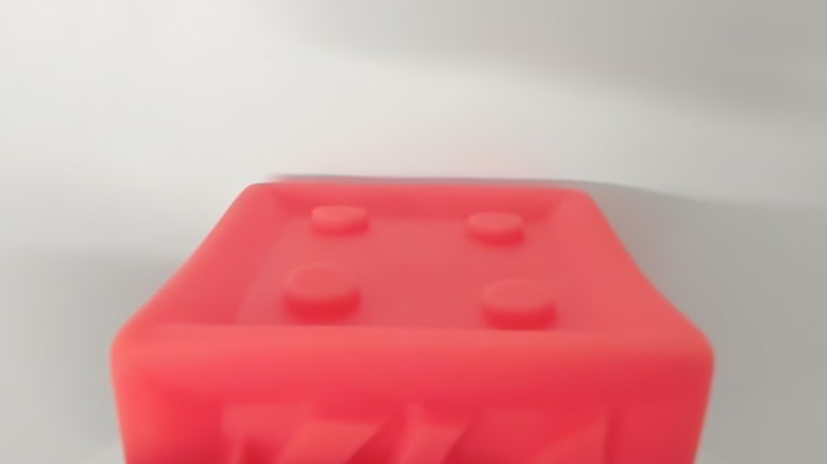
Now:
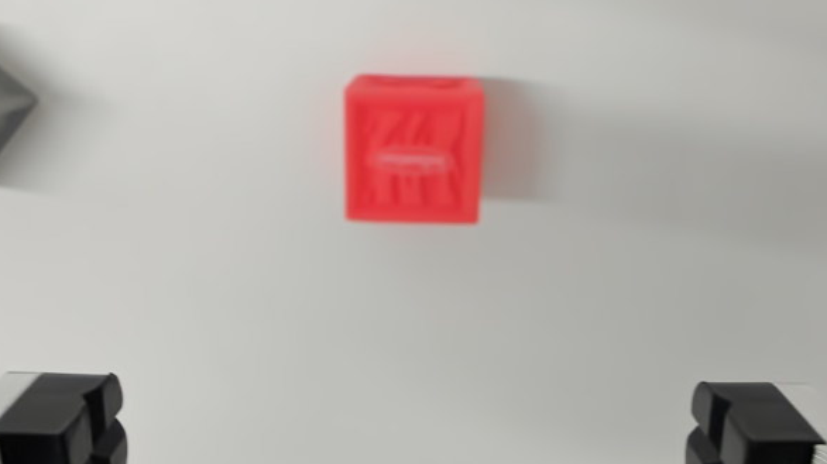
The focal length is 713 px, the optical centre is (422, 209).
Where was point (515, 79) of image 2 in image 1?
[693, 192]
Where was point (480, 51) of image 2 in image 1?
[598, 117]
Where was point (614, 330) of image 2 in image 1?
out of view
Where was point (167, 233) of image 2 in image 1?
out of view
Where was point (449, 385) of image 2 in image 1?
out of view
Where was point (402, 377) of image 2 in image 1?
out of view
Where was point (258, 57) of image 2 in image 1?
out of view
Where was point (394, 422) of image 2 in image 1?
out of view
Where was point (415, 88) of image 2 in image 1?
[415, 274]
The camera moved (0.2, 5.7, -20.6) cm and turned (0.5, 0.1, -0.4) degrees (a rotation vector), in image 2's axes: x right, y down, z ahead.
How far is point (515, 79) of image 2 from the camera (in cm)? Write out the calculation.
Same point in image 1: (693, 192)
Lens distortion: small
With the camera's turn undone = (693, 192) rotated by (-0.5, -0.1, 0.4) degrees = (692, 200)
Disparity in x = 692 − 515 = 177 px
Pixels from centre = 692 − 422 = 270 px
Depth = (focal length × move right − pixels from centre × move ahead) / disparity = (713 × 0.2 − 270 × (-20.6)) / 177 = (142.6 − (-5562)) / 177 = 5704.6 / 177 = 32.2 cm
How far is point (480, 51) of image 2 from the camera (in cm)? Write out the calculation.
Same point in image 1: (598, 117)
Lens distortion: small
With the camera's turn undone = (598, 117) rotated by (-0.5, -0.1, 0.4) degrees = (597, 125)
Disparity in x = 597 − 480 = 117 px
Pixels from centre = 597 − 422 = 175 px
Depth = (focal length × move right − pixels from centre × move ahead) / disparity = (713 × 0.2 − 175 × (-20.6)) / 117 = (142.6 − (-3605)) / 117 = 3747.6 / 117 = 32.0 cm
